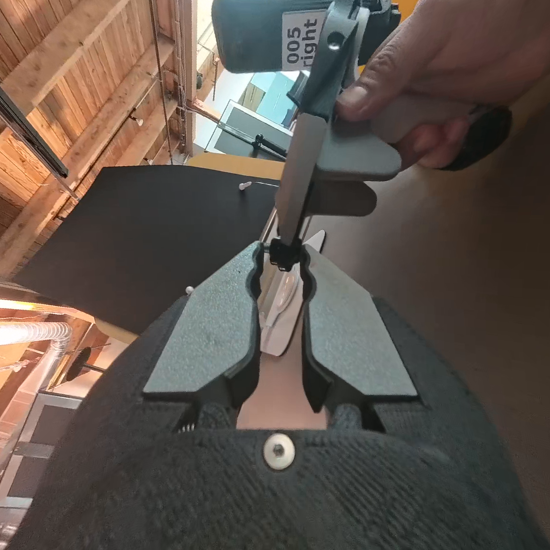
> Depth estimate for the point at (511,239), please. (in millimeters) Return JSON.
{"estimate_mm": 140}
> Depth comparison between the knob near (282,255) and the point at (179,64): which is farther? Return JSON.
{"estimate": "point at (179,64)"}
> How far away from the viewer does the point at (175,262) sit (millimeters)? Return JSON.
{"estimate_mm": 383}
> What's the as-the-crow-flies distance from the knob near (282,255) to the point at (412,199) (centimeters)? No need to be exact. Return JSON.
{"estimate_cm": 17}
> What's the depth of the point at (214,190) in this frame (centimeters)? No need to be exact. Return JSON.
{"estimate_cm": 43}
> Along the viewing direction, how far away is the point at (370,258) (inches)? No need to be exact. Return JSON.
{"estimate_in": 11}
